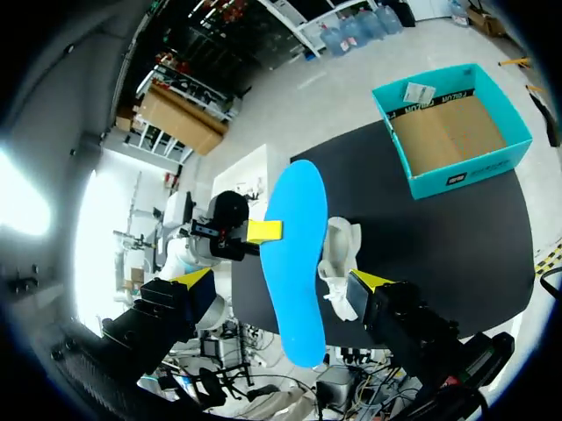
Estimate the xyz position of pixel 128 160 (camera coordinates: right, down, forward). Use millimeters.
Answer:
(-3880, -1157, 3396)

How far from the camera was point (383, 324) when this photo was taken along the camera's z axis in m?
0.061

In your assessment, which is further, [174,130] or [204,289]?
[174,130]

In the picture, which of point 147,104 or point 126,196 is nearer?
point 147,104

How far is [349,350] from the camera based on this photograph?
0.873 m

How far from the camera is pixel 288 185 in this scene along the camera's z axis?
225mm

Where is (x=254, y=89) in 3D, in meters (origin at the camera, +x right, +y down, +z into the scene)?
(-0.539, -2.245, 3.009)

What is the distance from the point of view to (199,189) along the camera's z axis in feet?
11.037

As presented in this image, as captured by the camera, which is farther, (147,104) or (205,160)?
(205,160)

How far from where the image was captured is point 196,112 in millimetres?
2764

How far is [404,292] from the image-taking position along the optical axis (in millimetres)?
63

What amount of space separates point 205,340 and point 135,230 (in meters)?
2.977

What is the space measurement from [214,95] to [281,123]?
1793 millimetres

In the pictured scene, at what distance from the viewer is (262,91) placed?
274.5cm

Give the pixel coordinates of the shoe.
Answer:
(338, 258)

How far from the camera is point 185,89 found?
2.435 meters

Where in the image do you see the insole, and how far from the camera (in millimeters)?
[299, 264], 184 millimeters

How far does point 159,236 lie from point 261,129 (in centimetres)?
202.7

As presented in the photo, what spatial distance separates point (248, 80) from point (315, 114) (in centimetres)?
254.8
